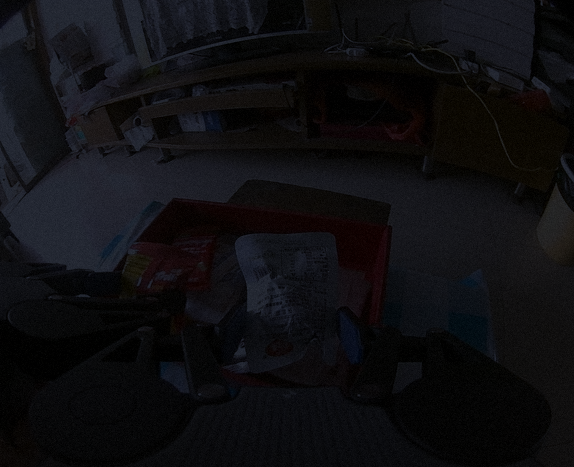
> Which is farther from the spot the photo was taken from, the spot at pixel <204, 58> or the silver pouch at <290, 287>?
spot at pixel <204, 58>
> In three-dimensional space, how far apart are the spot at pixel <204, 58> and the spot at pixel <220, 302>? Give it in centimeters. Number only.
123.6
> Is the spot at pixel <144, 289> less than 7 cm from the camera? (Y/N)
N
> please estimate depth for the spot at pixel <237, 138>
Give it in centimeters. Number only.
90.8
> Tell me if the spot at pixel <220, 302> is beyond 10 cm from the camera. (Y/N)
Y
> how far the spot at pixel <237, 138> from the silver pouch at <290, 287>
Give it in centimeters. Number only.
89.8
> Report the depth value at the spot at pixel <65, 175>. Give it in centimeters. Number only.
146.5
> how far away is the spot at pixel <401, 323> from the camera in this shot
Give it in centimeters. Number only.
25.7
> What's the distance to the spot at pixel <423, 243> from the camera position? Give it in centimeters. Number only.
64.8
